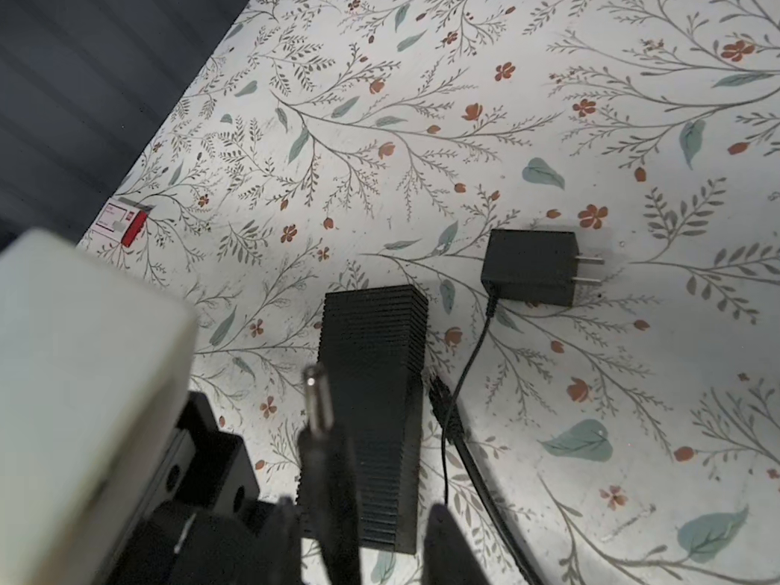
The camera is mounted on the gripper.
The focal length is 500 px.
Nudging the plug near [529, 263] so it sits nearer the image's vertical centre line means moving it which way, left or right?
left
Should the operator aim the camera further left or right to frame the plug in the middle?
right
